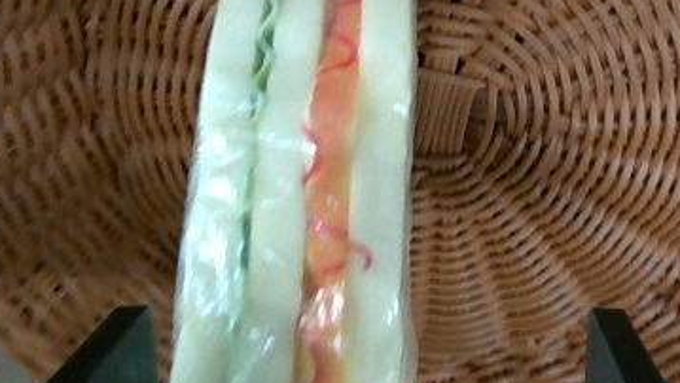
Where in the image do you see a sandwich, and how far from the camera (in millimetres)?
[304, 226], 159 mm
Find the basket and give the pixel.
[671, 0]
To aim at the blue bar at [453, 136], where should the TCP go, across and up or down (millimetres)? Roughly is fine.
The camera can't see the blue bar from here.
